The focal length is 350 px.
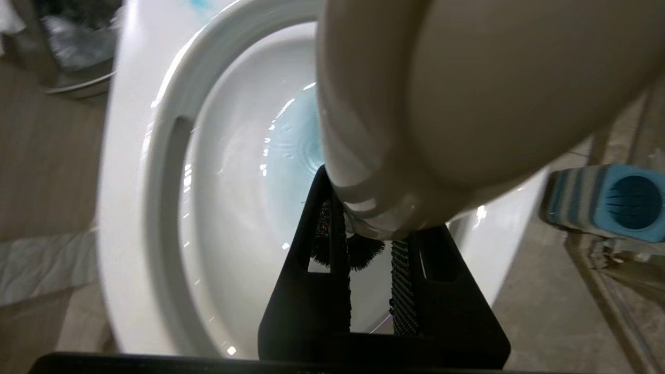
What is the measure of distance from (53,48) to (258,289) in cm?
41.6

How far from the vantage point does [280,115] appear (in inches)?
16.90

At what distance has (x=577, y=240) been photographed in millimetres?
631

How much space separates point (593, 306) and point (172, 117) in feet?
2.531

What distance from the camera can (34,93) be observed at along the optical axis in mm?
557

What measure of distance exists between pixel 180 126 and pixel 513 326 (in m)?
0.678

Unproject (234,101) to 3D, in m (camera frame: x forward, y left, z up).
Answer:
(0.384, 0.109, 0.096)

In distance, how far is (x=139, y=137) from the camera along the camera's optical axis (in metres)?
0.297

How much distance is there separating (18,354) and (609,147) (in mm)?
1173

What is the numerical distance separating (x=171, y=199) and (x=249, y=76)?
15.3 centimetres

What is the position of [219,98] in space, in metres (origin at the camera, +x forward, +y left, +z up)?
(0.369, 0.121, 0.095)

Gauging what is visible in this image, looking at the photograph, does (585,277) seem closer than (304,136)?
No

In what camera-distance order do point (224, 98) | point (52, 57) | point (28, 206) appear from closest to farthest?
point (224, 98) < point (52, 57) < point (28, 206)

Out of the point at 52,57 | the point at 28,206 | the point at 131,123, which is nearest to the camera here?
the point at 131,123

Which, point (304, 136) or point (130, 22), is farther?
point (304, 136)

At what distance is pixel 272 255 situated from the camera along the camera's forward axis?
0.425 meters

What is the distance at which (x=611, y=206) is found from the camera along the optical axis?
1.642ft

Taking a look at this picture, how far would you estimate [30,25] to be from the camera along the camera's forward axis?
1.412ft

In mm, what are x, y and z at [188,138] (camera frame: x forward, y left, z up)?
(357, 150, 50)

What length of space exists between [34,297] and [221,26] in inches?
20.36

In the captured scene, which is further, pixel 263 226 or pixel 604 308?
pixel 604 308

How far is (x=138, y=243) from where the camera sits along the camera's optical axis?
297mm

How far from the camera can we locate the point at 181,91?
313 mm
